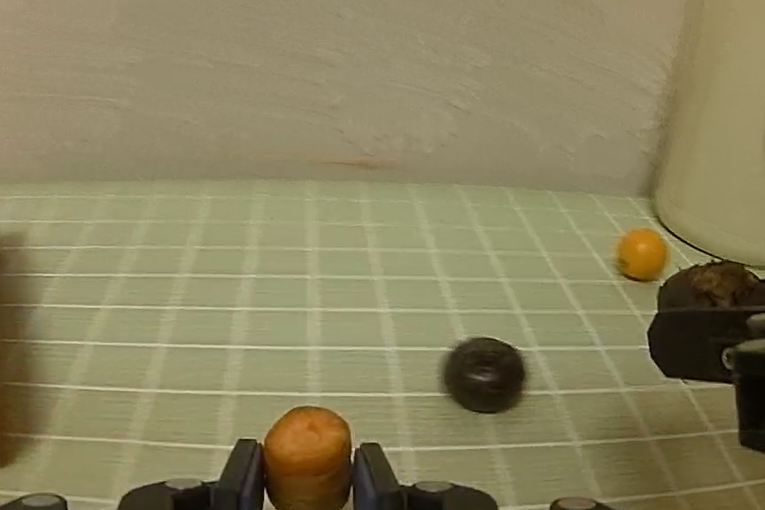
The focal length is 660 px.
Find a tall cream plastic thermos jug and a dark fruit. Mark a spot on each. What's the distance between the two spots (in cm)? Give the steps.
Tall cream plastic thermos jug: pixel (757, 78), depth ≈ 34.5 cm
Dark fruit: pixel (486, 374), depth ≈ 27.6 cm
Offset across the image ≈ 28.1 cm
Depth offset = 34.5 - 27.6 = 6.9 cm
Straight-line distance = √(offset across the image² + depth offset²) = √(28.1² + 6.9²) = 28.9 cm
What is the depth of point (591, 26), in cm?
45.5
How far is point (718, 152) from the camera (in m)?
0.387
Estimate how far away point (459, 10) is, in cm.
45.3
